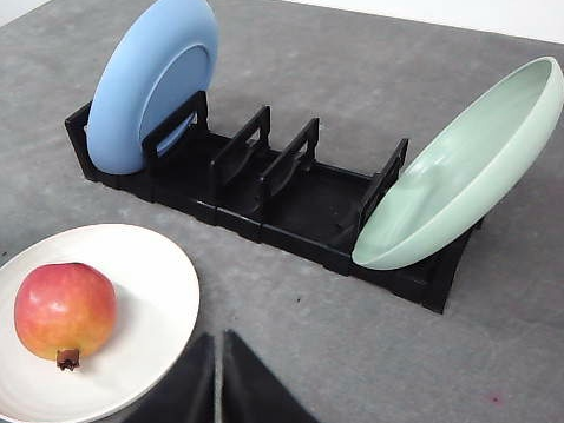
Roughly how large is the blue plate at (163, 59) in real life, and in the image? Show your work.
Real size ≈ 18.2 cm
Edges: (90, 155), (209, 6)
Size in the image = √((209 - 90)² + (155 - 6)²) = 191 px
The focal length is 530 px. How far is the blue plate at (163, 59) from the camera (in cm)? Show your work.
Distance = focal length · real size / size in the image = 530 · 18.2 / 191 = 50.5 cm
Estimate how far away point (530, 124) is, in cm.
31.6
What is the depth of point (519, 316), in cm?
41.9
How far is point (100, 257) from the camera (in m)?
0.506
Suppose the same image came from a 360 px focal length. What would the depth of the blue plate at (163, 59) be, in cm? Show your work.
Distance = focal length · real size / size in the image = 360 · 18.2 / 191 = 34.3 cm
